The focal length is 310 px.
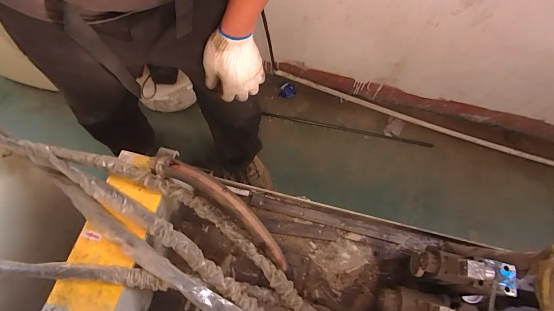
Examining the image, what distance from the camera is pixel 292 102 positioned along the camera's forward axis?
128.6 cm

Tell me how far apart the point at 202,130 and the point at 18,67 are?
0.729 meters

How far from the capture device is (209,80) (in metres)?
0.617

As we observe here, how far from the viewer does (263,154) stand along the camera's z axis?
1237 millimetres

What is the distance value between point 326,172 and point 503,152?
2.339ft

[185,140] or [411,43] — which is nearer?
[411,43]

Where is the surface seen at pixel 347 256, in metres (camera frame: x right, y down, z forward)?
(0.179, 0.255, 0.771)

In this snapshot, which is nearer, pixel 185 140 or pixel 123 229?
pixel 123 229

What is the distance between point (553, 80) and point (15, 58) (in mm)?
1814

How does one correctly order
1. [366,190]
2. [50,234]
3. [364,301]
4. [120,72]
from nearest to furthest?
[120,72] < [364,301] < [50,234] < [366,190]

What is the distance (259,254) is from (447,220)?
0.863 m

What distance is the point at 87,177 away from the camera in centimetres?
62.7

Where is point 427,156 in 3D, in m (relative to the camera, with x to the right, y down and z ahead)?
(0.608, 0.005, 1.237)

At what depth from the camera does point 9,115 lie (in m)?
1.309

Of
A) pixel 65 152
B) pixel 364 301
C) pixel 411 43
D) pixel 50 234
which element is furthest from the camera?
pixel 411 43

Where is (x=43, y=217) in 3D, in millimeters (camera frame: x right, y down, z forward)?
(-622, 165, 815)

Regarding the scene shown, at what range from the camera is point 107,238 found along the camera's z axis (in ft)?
1.915

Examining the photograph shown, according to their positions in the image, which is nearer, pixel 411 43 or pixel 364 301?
pixel 364 301

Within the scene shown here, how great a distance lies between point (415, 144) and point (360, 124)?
22.7cm

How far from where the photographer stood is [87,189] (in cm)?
61.7

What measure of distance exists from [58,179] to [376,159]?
41.42 inches

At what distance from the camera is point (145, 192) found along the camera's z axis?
0.635 metres

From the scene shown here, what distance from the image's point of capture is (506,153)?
122.2 cm
